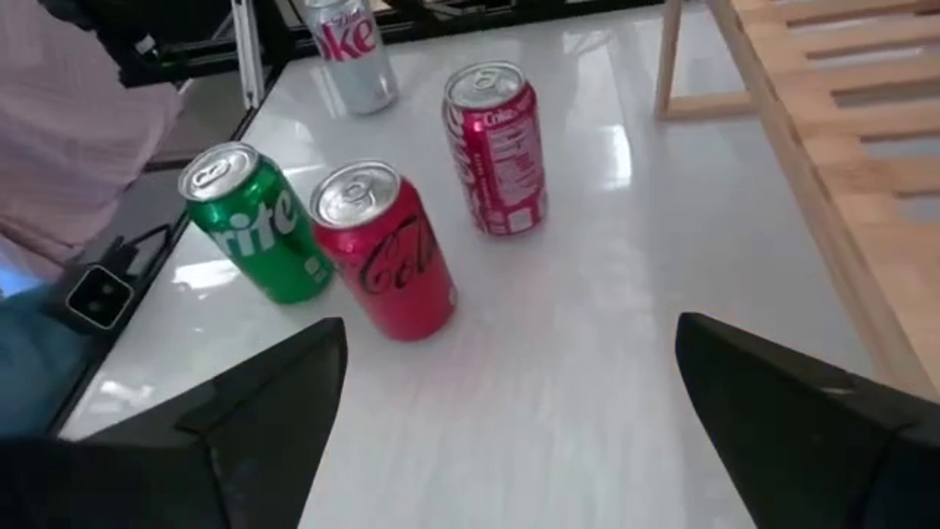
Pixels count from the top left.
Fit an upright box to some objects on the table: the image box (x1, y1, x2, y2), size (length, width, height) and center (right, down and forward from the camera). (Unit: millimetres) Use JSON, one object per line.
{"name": "red coca-cola can", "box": [310, 162, 455, 341], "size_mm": [58, 55, 125], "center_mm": [-51, 4, 310]}

